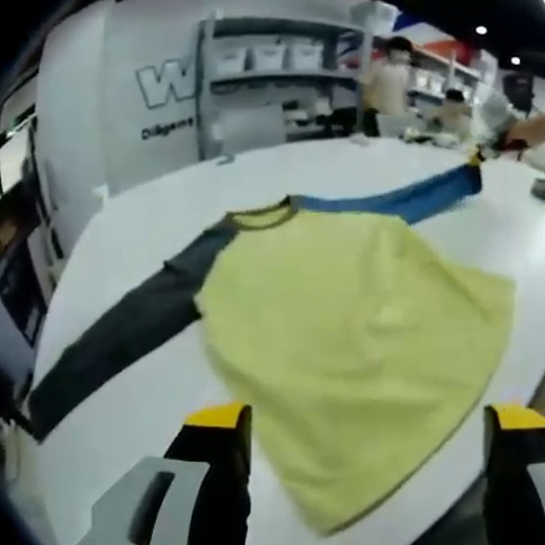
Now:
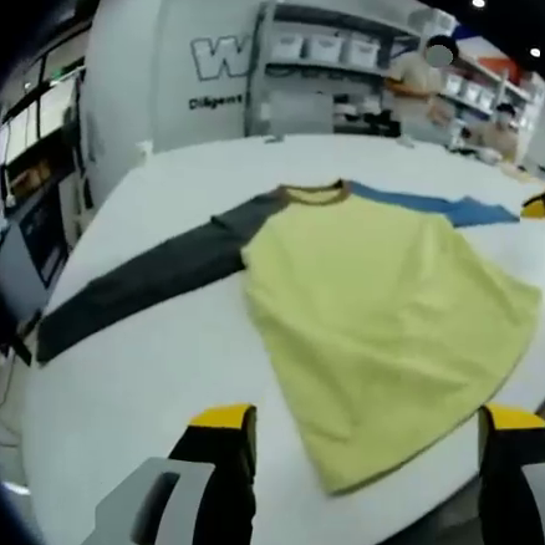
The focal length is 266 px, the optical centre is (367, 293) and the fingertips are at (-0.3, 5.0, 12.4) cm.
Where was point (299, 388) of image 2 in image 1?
[273, 438]
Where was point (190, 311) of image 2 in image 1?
[158, 370]
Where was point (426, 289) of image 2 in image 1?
[386, 304]
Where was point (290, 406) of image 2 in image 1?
[269, 453]
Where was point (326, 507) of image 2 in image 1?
out of view
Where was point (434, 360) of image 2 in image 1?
[404, 381]
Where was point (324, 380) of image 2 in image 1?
[295, 425]
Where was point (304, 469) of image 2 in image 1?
[293, 515]
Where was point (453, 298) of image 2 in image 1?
[417, 308]
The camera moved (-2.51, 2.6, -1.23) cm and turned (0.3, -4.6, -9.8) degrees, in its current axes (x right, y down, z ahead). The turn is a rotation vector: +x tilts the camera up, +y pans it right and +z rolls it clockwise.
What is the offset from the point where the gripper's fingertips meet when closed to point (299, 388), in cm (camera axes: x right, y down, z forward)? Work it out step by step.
Match in image 1: (273, 438)
Lens distortion: too large to triangulate
Depth ≈ 19.4 cm
Right of the camera ≈ -5.3 cm
Down from the camera ≈ 7.5 cm
Offset = (right, down, depth) - fingertips = (-5.3, 7.5, 19.4) - (-0.3, 5.0, 12.4) = (-5.0, 2.5, 7.0) cm
Between the fingers? no
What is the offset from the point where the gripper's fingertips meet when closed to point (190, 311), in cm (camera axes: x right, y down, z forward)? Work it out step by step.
Match in image 1: (158, 370)
Lens distortion: too large to triangulate
Depth ≈ 24.2 cm
Right of the camera ≈ -19.1 cm
Down from the camera ≈ 2.0 cm
Offset = (right, down, depth) - fingertips = (-19.1, 2.0, 24.2) - (-0.3, 5.0, 12.4) = (-18.8, -3.0, 11.8) cm
Between the fingers? no
